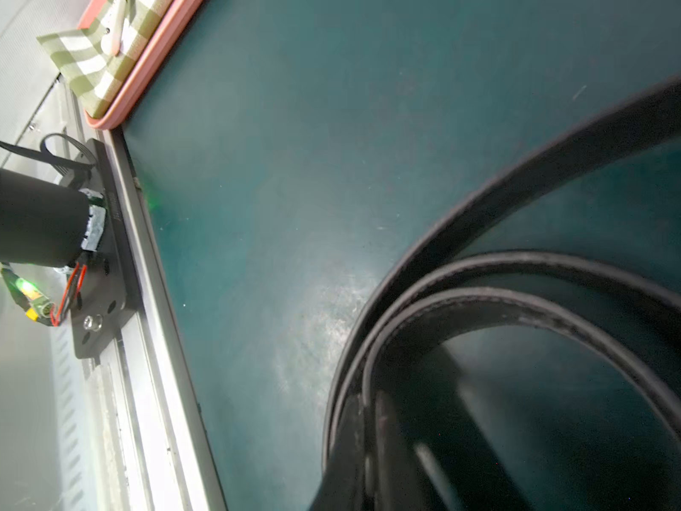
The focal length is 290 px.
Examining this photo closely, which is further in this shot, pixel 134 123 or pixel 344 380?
pixel 134 123

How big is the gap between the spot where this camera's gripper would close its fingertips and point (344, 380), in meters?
0.028

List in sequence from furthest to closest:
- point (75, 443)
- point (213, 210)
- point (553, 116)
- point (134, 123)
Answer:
point (134, 123), point (75, 443), point (213, 210), point (553, 116)

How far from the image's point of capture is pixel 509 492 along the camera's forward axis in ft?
0.324

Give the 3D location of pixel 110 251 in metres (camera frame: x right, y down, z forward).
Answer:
(-0.176, -0.003, 0.234)

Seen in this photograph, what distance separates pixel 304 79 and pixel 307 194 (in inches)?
3.01

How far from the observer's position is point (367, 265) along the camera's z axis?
0.141 m

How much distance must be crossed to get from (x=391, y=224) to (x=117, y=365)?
22.5 cm

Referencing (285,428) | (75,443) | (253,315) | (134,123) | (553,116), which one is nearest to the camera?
(553,116)

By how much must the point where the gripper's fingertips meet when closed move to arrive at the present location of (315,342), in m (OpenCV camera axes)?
(-0.020, -0.008, 0.052)

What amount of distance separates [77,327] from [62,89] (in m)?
0.328

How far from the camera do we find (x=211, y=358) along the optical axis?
182mm

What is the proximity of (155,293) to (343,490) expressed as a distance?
202mm

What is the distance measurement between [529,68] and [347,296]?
0.418ft

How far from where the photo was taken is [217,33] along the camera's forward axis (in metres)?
0.252

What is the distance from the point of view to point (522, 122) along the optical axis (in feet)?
0.386

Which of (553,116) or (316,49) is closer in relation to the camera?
(553,116)

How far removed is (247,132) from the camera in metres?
0.205

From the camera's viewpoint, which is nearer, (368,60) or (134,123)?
(368,60)

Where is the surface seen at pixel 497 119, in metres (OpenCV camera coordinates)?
(0.071, -0.057, 0.123)

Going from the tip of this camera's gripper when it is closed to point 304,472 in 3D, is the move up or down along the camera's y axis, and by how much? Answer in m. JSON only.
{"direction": "down", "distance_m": 0.046}

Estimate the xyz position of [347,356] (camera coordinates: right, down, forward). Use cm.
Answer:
(0.4, 4.1, 12.6)

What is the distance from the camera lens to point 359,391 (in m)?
0.116

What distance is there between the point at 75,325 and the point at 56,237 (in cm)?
6.6

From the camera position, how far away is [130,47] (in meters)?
0.277

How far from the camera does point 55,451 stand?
239 mm

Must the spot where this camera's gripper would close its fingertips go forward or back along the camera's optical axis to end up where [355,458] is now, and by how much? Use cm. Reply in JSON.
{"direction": "back", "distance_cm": 2.5}
